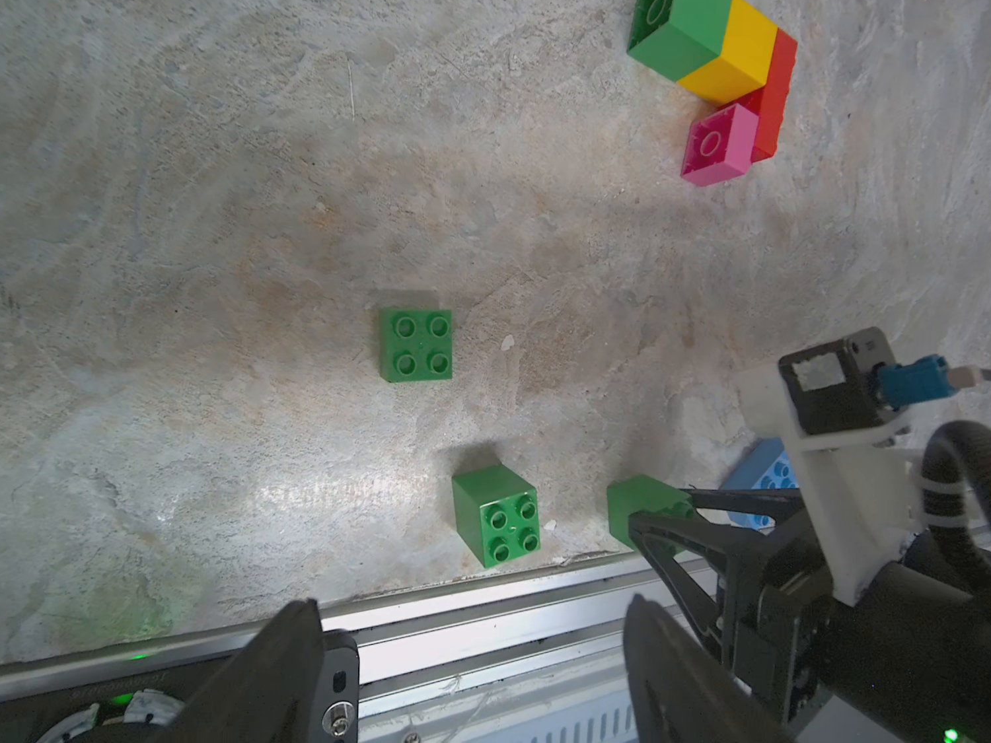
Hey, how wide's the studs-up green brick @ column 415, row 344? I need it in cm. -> 3.4
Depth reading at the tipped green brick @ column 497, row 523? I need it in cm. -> 21.3
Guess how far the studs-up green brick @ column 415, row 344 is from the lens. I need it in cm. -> 20.6
